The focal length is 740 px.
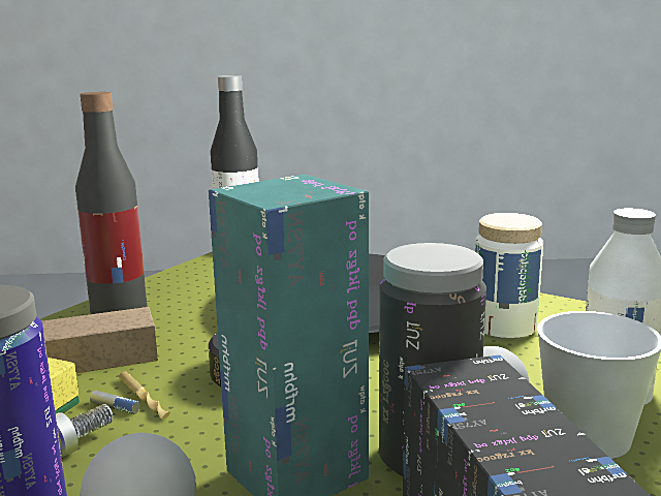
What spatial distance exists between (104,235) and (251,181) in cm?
24.4

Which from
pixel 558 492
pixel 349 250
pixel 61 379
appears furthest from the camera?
pixel 61 379

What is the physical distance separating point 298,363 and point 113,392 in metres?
0.254

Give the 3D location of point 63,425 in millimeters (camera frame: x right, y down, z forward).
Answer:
(-189, 125, 526)

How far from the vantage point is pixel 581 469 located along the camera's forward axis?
34.6cm

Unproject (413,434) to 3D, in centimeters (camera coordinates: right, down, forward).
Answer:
(5.0, 11.2, 44.5)

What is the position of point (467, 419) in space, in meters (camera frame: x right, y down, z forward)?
(0.072, 0.090, 0.391)

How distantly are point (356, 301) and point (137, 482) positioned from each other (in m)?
0.164

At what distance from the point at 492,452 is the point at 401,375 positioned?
123 millimetres

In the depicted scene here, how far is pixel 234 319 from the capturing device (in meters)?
0.460

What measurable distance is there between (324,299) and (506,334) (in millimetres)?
317

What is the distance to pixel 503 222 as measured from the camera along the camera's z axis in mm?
696

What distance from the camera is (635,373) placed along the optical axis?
49.3 cm

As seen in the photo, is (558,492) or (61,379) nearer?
(558,492)

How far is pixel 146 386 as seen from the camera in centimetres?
63.6

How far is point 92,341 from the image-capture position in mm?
658

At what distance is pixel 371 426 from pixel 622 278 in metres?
0.221

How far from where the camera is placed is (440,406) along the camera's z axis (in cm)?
40.4

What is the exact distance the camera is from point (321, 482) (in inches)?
18.81

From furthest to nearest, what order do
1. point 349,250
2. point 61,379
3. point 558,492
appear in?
1. point 61,379
2. point 349,250
3. point 558,492

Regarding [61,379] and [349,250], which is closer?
[349,250]

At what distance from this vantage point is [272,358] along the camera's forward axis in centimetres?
43.1
